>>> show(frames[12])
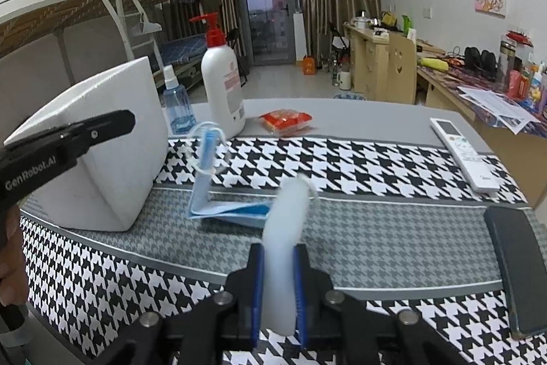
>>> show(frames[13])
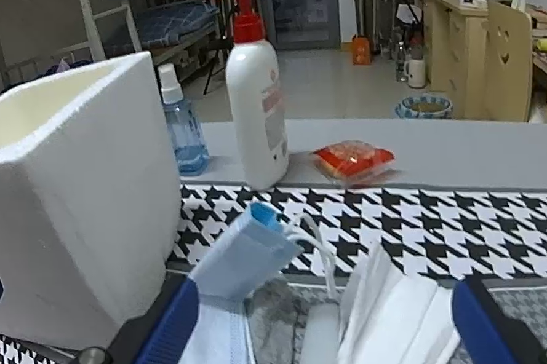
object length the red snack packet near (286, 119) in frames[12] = 7.8 centimetres.
